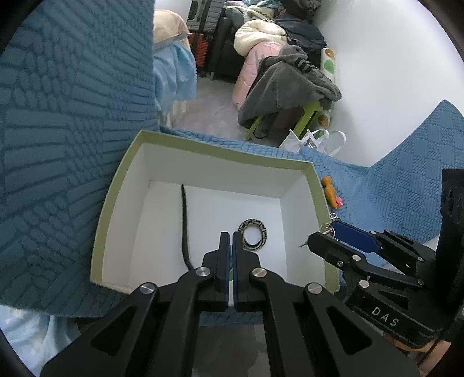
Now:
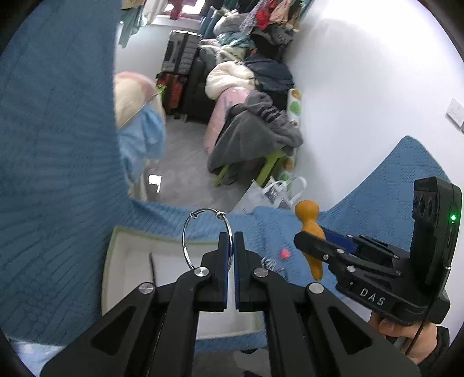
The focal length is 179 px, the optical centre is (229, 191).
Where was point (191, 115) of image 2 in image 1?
[218, 73]
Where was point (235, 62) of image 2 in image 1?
[265, 20]
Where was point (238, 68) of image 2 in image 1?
[268, 25]
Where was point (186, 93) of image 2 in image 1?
[212, 50]
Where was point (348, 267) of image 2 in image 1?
on the gripper
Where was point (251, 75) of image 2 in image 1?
[283, 32]
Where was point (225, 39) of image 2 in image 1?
[251, 1]
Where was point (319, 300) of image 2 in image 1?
on the gripper
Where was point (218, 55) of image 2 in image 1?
[246, 14]
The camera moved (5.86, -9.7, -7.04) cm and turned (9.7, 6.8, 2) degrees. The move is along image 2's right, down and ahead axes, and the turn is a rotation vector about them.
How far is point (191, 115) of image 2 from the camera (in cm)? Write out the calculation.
Match in image 1: (218, 73)
Lens distortion: too large to triangulate
Estimated depth ≈ 153.4 cm
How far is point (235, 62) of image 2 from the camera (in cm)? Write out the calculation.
Match in image 1: (265, 20)
Lens distortion: too large to triangulate
Estimated depth ≈ 105.6 cm
